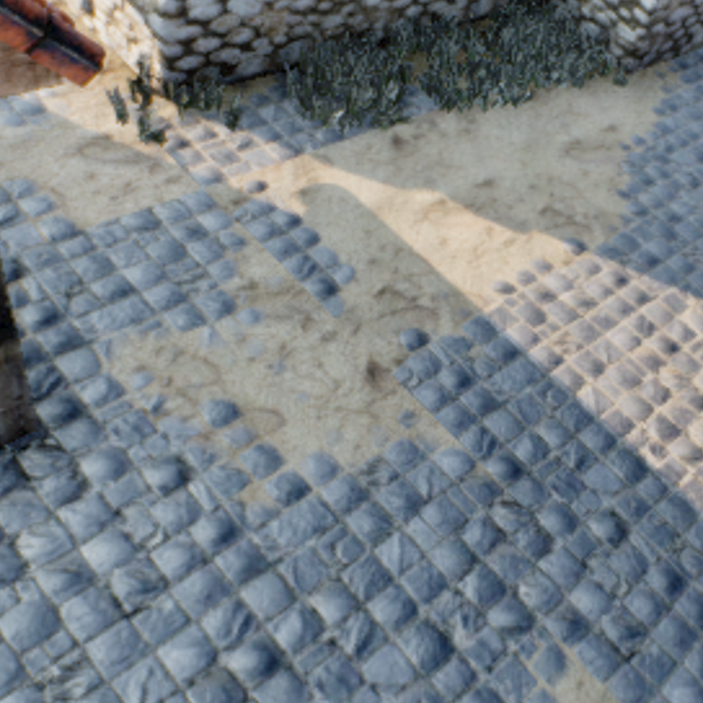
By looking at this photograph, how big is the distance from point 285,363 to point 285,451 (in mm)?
725

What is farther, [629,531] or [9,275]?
[9,275]

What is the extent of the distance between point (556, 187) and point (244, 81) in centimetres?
314

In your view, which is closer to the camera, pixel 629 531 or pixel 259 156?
pixel 629 531

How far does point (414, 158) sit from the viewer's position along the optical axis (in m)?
7.67

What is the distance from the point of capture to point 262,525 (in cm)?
511

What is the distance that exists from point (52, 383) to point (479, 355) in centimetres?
288

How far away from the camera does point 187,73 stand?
7586 mm

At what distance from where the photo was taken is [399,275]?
21.8 feet

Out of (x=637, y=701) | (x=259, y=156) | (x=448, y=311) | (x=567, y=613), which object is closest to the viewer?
(x=637, y=701)

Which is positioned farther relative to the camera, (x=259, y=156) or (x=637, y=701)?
(x=259, y=156)

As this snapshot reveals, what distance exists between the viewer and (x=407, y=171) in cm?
753

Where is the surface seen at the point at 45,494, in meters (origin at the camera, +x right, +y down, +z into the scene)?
(-1.68, 0.81, 5.10)

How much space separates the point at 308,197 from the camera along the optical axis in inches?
280

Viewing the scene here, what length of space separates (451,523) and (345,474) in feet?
2.45

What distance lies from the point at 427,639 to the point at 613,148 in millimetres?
5683

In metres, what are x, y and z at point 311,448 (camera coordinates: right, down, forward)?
(-0.21, 0.62, 5.50)

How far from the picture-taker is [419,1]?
345 inches

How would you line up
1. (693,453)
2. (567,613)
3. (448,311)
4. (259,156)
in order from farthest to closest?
(259,156) > (448,311) > (693,453) > (567,613)

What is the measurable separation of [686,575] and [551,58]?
6047 millimetres

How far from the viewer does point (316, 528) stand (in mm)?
5135

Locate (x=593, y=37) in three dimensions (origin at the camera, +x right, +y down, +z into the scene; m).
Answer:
(2.95, -3.80, 9.53)

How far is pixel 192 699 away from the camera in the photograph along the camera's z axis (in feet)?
14.6
